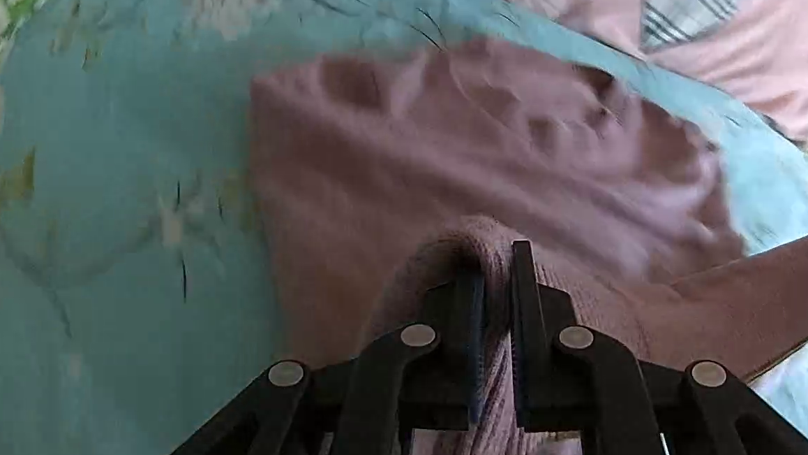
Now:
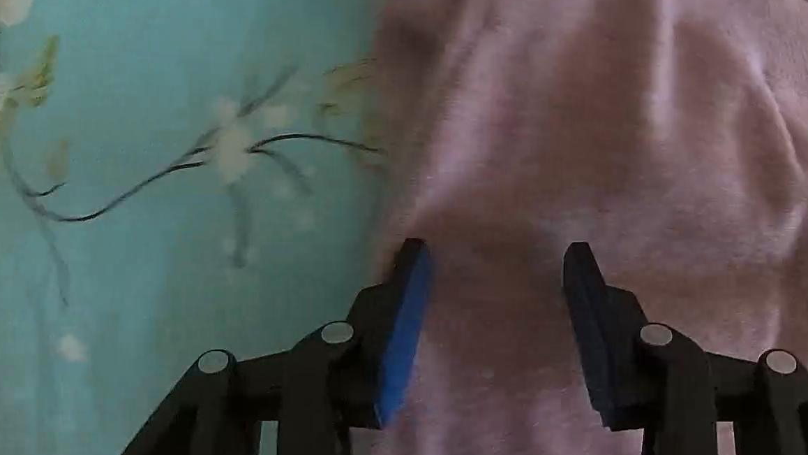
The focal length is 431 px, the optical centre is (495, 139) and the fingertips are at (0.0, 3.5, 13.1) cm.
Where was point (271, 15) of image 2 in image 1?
[186, 148]
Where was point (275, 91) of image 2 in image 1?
[195, 196]
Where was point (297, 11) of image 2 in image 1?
[201, 145]
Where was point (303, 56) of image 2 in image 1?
[209, 174]
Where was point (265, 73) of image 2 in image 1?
[187, 183]
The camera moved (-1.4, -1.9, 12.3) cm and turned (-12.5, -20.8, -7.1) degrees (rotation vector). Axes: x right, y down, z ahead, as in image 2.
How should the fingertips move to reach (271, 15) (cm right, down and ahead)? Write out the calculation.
Same point in image 1: (186, 148)
Lens distortion: too large to triangulate
Estimated depth ≈ 14.5 cm
Right of the camera ≈ -8.6 cm
Down from the camera ≈ -4.8 cm
From the fingertips = (right, down, depth) − fingertips = (-8.6, -4.8, 14.5) − (0.0, 3.5, 13.1) = (-8.6, -8.3, 1.4) cm
If I closed now, would that point be between the fingertips? no
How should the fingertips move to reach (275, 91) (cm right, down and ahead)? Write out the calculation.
Same point in image 1: (195, 196)
Lens distortion: too large to triangulate
Estimated depth ≈ 13.6 cm
Right of the camera ≈ -7.7 cm
Down from the camera ≈ -1.7 cm
From the fingertips = (right, down, depth) − fingertips = (-7.7, -1.7, 13.6) − (0.0, 3.5, 13.1) = (-7.7, -5.2, 0.5) cm
If I closed now, would that point be between the fingertips? no
